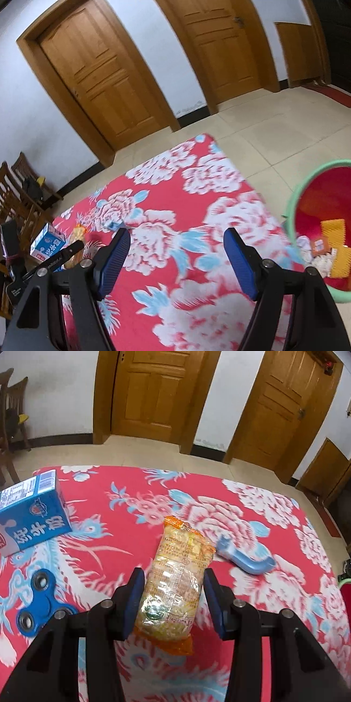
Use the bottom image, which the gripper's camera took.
Distance of the surface at (220, 495) from the lens (centimetres)?
=> 26.2 centimetres.
The surface at (218, 407) or the surface at (253, 480): which one is farther away from the camera?
=> The surface at (253, 480).
which one closer to camera, the surface at (98, 544) or the surface at (126, 492)?
=> The surface at (98, 544).
Taking 200 centimetres as the threshold, is the surface at (239, 479) beyond it from the camera? True or false?
=> False.
What distance separates the surface at (218, 407) from the surface at (253, 480) (centimetres)?
=> 81.4 centimetres.
